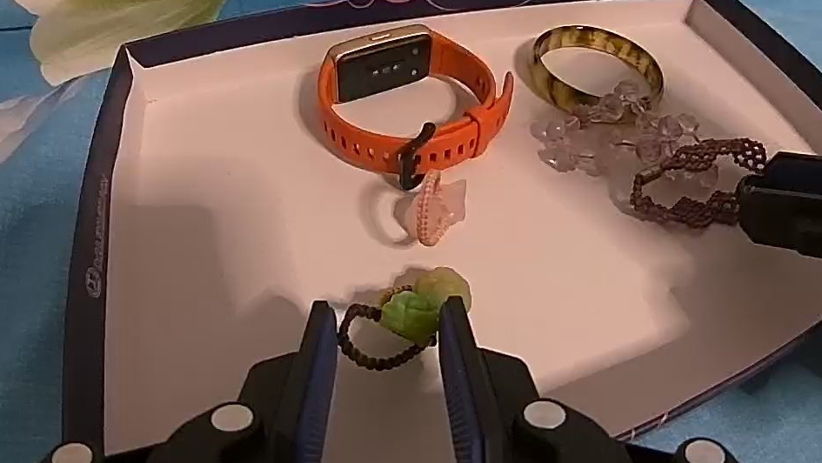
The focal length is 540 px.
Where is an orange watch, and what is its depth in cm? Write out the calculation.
Pixel: (362, 67)
Endpoints: (323, 61), (487, 145)
Size in pixels = √((487 − 323)² + (145 − 61)²) = 184 px
True size ≈ 6.7 cm
Depth = focal length × true size ÷ size in pixels = 540 × 6.7 ÷ 184 = 19.7 cm
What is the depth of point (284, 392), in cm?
8.7
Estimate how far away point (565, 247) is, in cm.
16.0
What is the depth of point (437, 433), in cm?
12.3
